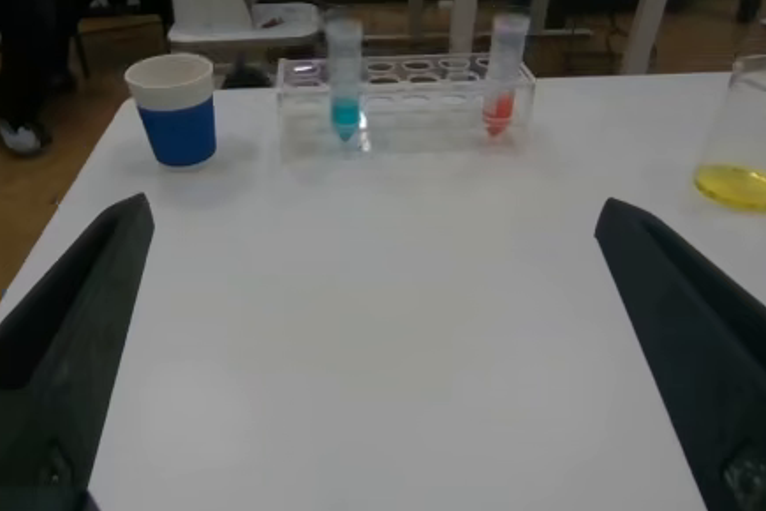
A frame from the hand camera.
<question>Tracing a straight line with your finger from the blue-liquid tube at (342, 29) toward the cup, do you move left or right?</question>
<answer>left</answer>
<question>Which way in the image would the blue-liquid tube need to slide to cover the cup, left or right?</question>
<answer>left</answer>
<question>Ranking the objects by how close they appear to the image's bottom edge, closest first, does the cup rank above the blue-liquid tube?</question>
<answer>yes</answer>
